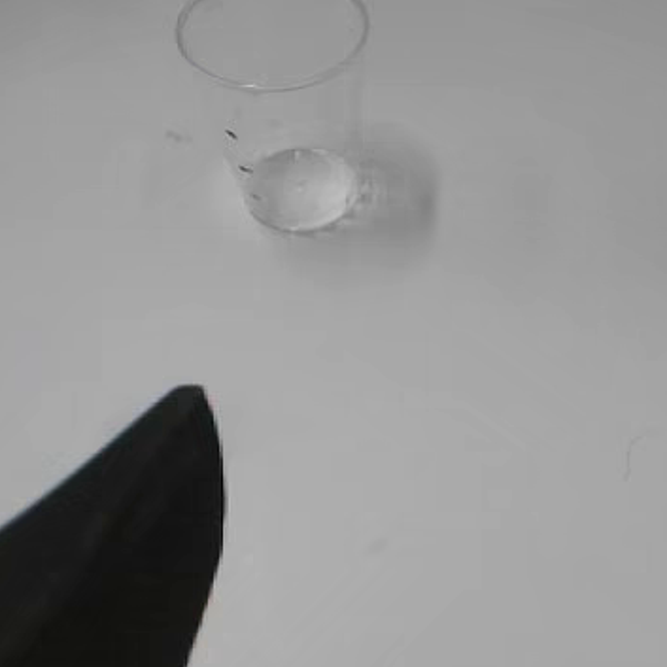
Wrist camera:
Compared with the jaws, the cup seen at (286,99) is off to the left.
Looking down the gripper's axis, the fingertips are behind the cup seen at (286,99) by 9.0 inches.
